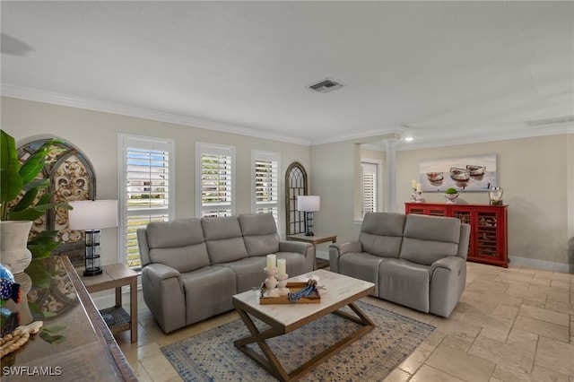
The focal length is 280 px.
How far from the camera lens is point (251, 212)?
16.2 ft

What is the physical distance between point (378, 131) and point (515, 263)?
3491 mm

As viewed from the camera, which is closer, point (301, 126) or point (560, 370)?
point (560, 370)

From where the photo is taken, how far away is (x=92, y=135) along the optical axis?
332cm

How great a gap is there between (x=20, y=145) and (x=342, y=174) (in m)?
4.58

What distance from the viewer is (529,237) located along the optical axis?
16.4 feet

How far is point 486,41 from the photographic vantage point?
2.01m

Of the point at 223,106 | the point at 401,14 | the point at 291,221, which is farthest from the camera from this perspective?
the point at 291,221

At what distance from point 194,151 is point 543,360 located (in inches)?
174

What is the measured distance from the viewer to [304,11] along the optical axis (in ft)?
5.46

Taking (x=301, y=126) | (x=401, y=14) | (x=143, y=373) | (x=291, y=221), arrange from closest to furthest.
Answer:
(x=401, y=14) → (x=143, y=373) → (x=301, y=126) → (x=291, y=221)

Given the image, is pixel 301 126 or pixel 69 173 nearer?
pixel 69 173

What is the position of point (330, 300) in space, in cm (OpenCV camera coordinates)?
(36, 92, 235)

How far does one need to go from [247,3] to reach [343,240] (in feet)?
15.0

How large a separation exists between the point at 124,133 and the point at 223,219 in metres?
1.66

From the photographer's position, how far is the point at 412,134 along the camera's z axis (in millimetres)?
5309

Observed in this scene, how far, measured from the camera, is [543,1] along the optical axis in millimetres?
1587

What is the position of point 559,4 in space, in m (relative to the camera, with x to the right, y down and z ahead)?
(1.56, -1.07, 1.61)

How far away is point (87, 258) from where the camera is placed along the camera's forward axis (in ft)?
8.84

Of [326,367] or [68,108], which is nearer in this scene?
[326,367]

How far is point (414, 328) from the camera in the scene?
2.81 metres

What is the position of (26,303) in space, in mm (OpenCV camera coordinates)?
(-985, 426, 1066)

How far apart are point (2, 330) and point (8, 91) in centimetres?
314
